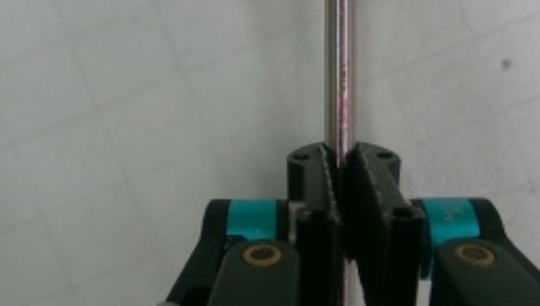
Operator: Guess how far the spot at (164, 107) is from the lens. Report lengths in centimeters. A rough figure will do. Reply in plain English.
Robot: Maybe 12 cm.
Operator: In this picture, how far from the camera is the steel shaft? Report lengths in centimeters. A rough figure will do. Reply in plain English.
Robot: 10 cm or so.
Operator: What's the length of the vector from the spot at (7, 235) to the spot at (36, 15)? Report lengths in centimeters. A rough figure will do. Reply in plain English.
Robot: Close to 6 cm.
